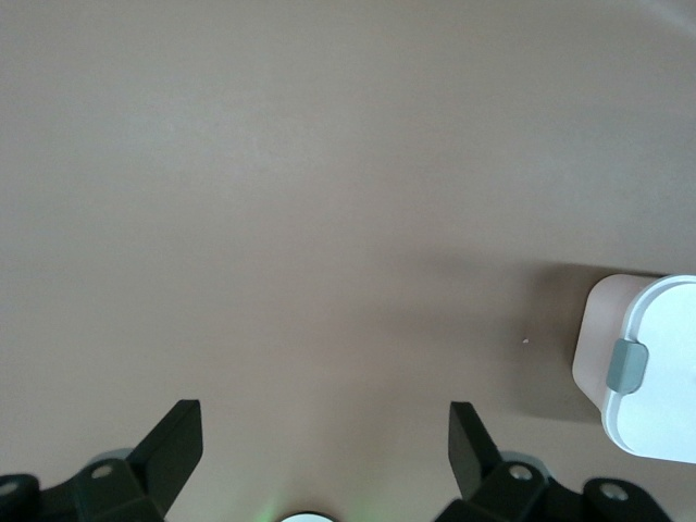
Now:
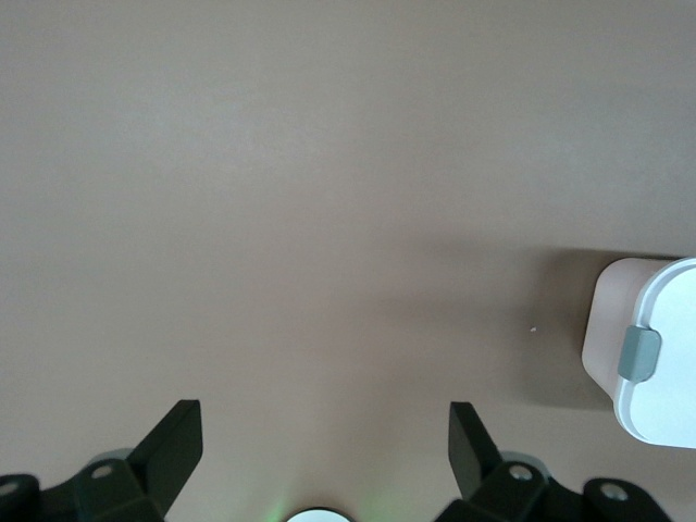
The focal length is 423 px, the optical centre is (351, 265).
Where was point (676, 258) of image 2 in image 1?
[664, 275]
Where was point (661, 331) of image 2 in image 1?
[648, 344]
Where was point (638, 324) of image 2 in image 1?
[627, 337]
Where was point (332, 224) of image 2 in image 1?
[333, 232]
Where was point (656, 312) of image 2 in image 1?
[643, 326]
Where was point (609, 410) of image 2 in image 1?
[597, 423]
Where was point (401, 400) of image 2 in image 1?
[395, 407]
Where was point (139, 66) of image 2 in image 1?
[152, 73]
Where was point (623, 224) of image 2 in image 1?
[615, 241]
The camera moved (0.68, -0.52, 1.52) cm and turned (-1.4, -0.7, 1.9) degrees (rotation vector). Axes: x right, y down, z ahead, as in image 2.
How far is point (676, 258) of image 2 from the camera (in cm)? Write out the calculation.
In image 1: (664, 275)
Lens distortion: small
Corrected for the turn = (664, 275) rotated by (1.4, 0.7, -1.9) degrees = (672, 254)
Parallax in x = 672 - 676 = -4 px, too small to triangulate
Estimated depth ~ 62.4 cm
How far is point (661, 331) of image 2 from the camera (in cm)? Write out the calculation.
In image 1: (648, 344)
Lens distortion: small
Corrected for the turn = (648, 344) rotated by (1.4, 0.7, -1.9) degrees = (657, 324)
Parallax in y = 324 - 331 = -7 px, too small to triangulate
Estimated depth ~ 48.3 cm
